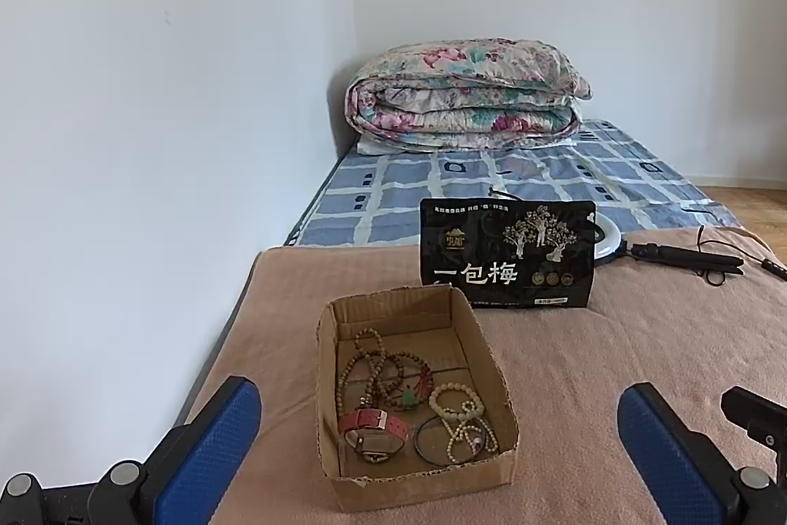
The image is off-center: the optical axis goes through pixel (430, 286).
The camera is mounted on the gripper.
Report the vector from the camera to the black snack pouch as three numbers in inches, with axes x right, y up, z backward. (3.8, 0.4, -22.6)
